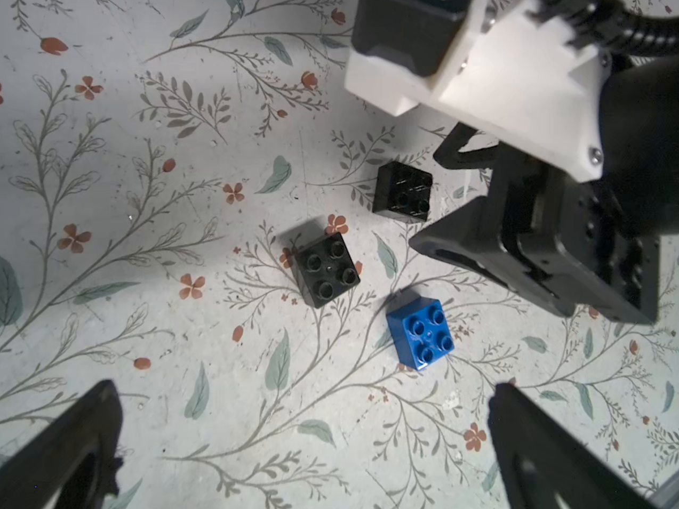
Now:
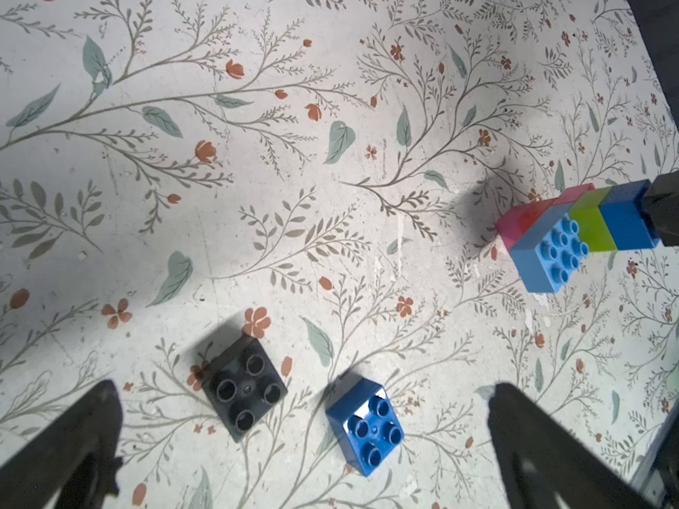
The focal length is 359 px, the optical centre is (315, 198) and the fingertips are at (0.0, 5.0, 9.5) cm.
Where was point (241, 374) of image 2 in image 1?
[325, 255]
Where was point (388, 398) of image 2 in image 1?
[443, 314]
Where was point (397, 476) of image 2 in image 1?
[442, 388]
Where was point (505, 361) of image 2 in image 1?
[555, 321]
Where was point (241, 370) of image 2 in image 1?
[326, 252]
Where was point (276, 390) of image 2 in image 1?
[352, 275]
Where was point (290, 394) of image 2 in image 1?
[358, 293]
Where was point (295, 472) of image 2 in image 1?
[356, 356]
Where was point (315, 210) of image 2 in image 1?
[393, 145]
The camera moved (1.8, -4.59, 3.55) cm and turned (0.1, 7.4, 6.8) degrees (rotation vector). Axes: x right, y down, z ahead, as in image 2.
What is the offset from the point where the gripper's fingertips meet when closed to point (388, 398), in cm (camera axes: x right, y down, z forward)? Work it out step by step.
In image 1: (443, 314)
Lens distortion: small
Corrected for the turn = (443, 314) rotated by (-0.1, -7.4, -6.8) degrees = (405, 298)
Shift in y = 298 - 398 = -100 px
Pixels from centre = 298 - 198 = 100 px
Depth = (focal length * move down - pixels from centre * move ahead) / shift = (359 * (-4.59) - 100 * 3.55) / (-100) = (-1647.81 - 355) / (-100) = -2002.81 / (-100) = 20.0 cm
Right of the camera ≈ 4.1 cm
Down from the camera ≈ 10.5 cm
From the fingertips = (right, down, depth) - fingertips = (4.1, 10.5, 20.0) - (0.0, 5.0, 9.5) = (4.1, 5.5, 10.5) cm
Between the fingers? no
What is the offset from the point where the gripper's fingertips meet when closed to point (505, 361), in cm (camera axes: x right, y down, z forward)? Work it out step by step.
In image 1: (555, 321)
Lens distortion: small
Corrected for the turn = (555, 321) rotated by (-0.1, -7.4, -6.8) degrees = (505, 288)
Shift in y = 288 - 361 = -73 px
Pixels from centre = 288 - 198 = 90 px
Depth = (focal length * move down - pixels from centre * move ahead) / shift = (359 * (-4.59) - 90 * 3.55) / (-73) = (-1647.81 - 319.5) / (-73) = -1967.31 / (-73) = 26.9 cm
Right of the camera ≈ 14.2 cm
Down from the camera ≈ 11.5 cm
From the fingertips = (right, down, depth) - fingertips = (14.2, 11.5, 26.9) - (0.0, 5.0, 9.5) = (14.2, 6.5, 17.4) cm
Between the fingers? no
